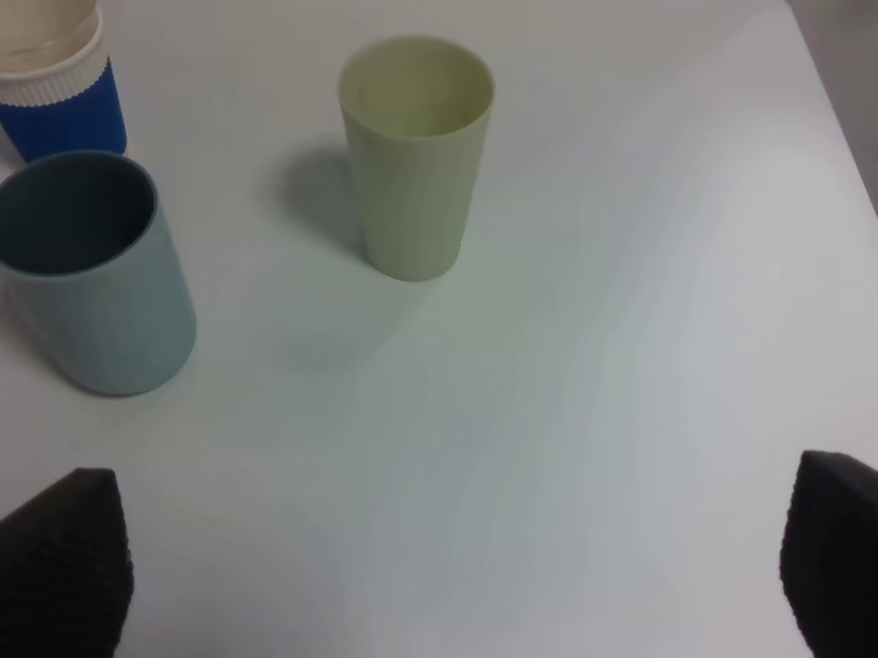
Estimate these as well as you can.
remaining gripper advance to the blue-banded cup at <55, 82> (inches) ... 13.0
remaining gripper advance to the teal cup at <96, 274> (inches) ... 8.0
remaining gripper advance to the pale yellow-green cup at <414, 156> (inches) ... 10.3
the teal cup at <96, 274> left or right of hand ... left
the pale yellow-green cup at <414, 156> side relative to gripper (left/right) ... left
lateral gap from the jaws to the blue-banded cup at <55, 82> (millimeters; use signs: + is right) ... -191
